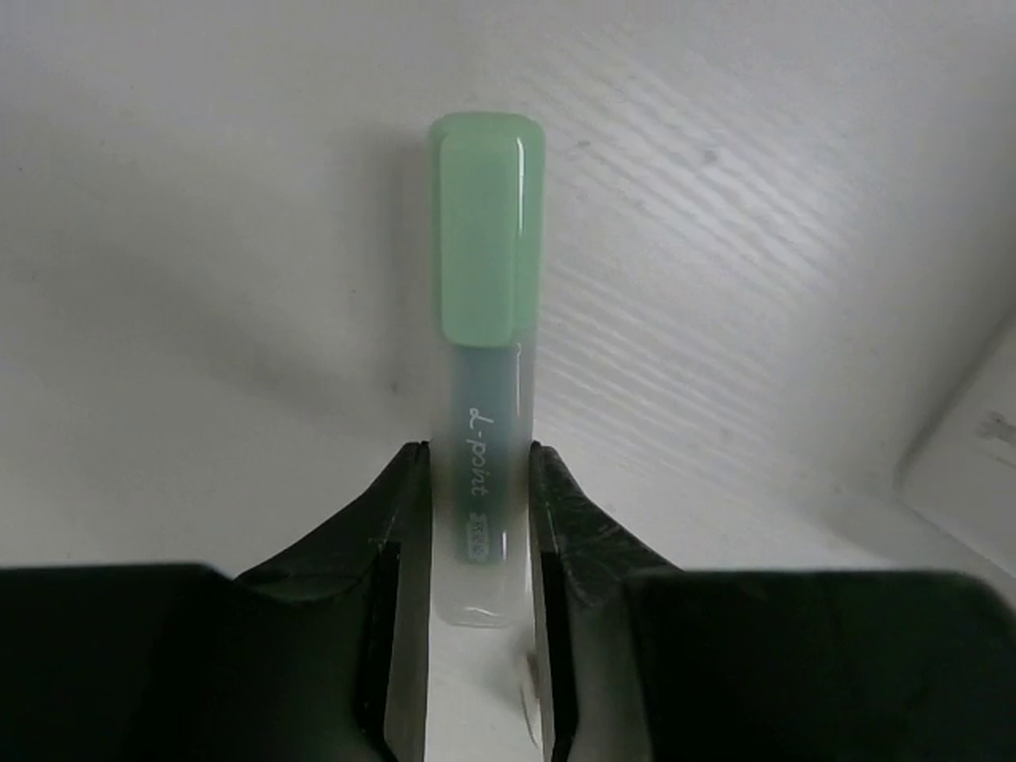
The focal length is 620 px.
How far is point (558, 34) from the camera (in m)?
0.15
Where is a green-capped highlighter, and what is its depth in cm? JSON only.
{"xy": [484, 154], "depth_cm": 11.8}
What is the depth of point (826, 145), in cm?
16.6
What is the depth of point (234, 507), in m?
0.17
